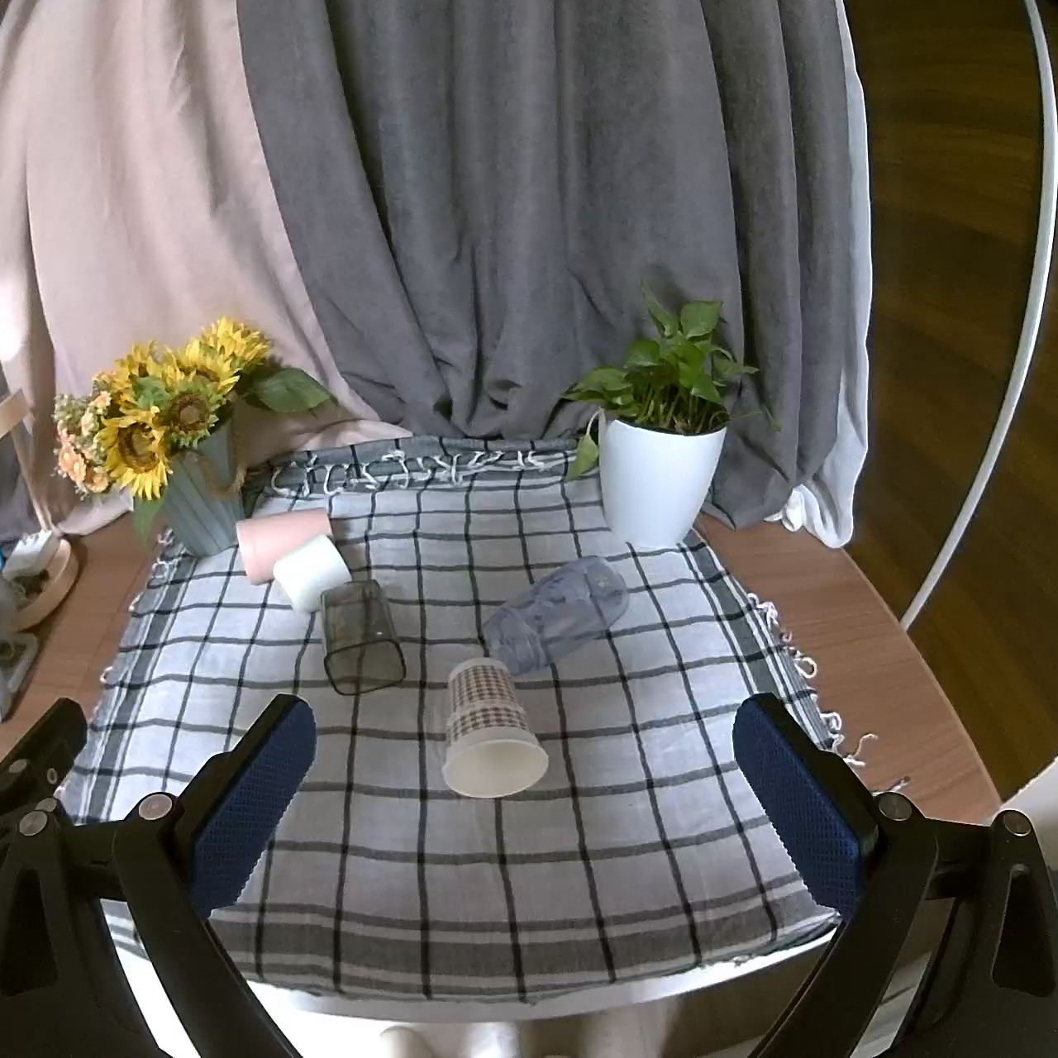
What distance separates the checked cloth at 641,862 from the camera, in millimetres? Approx. 306mm
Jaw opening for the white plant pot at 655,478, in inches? Approx. 4.7in
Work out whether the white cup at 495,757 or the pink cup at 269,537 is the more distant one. The pink cup
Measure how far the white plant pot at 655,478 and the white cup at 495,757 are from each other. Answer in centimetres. Approx. 32.1cm
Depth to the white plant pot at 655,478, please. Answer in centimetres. Approx. 50.7cm
